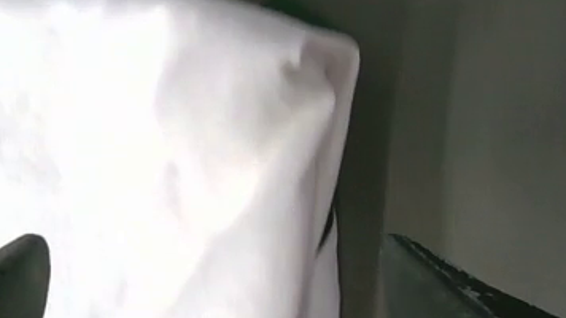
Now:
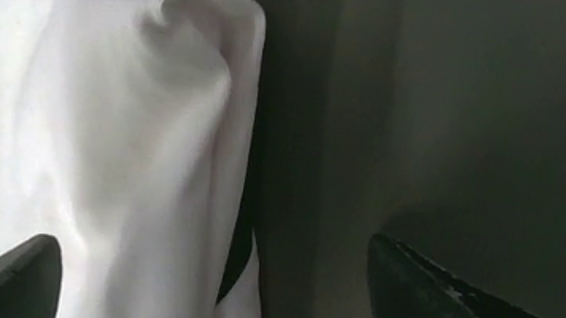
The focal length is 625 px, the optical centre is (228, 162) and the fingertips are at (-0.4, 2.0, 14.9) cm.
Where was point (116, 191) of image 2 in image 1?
[240, 182]
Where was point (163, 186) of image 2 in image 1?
[279, 179]
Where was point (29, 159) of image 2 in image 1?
[157, 155]
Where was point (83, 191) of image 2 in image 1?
[210, 181]
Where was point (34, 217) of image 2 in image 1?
[161, 198]
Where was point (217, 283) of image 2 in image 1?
[313, 256]
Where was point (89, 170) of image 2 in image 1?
[217, 166]
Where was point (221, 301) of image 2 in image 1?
[313, 266]
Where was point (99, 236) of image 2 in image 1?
[223, 214]
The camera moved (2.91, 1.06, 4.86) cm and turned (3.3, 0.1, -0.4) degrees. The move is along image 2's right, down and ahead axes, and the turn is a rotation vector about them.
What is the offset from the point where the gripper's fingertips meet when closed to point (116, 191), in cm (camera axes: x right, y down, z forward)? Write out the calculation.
In image 1: (240, 182)
Lens distortion: small
With the camera's turn undone = (240, 182) rotated by (-3.3, -0.1, 0.4) degrees = (239, 218)
Disparity in x = 239 − 116 = 123 px
Pixels from centre = 239 − 228 = 11 px
Depth = (focal length × move right − pixels from centre × move ahead) / disparity = (625 × 2.91 − 11 × 4.86) / 123 = (1818.75 − 53.46) / 123 = 1765.29 / 123 = 14.4 cm
Right of the camera = (x − centre x) × depth / focal length = (116 − 228) × 14.4 / 625 = -2.6 cm
Down from the camera = (y − centre y) × depth / focal length = (191 − 162) × 14.4 / 625 = 0.7 cm
Offset = (right, down, depth) − fingertips = (-2.6, 0.7, 14.4) − (-0.4, 2.0, 14.9) = (-2.2, -1.3, -0.5) cm
If I closed now, would that point be between the fingertips? maybe
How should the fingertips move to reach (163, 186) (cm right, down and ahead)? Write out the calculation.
In image 1: (279, 179)
Lens distortion: small
With the camera's turn undone = (279, 179) rotated by (-3.3, -0.1, 0.4) degrees = (278, 215)
Disparity in x = 278 − 163 = 115 px
Pixels from centre = 278 − 228 = 50 px
Depth = (focal length × move right − pixels from centre × move ahead) / disparity = (625 × 2.91 − 50 × 4.86) / 115 = (1818.75 − 243) / 115 = 1575.75 / 115 = 13.7 cm
Right of the camera = (x − centre x) × depth / focal length = (163 − 228) × 13.7 / 625 = -1.4 cm
Down from the camera = (y − centre y) × depth / focal length = (186 − 162) × 13.7 / 625 = 0.5 cm
Offset = (right, down, depth) − fingertips = (-1.4, 0.5, 13.7) − (-0.4, 2.0, 14.9) = (-1.0, -1.5, -1.2) cm
If I closed now, would that point be between the fingertips? no
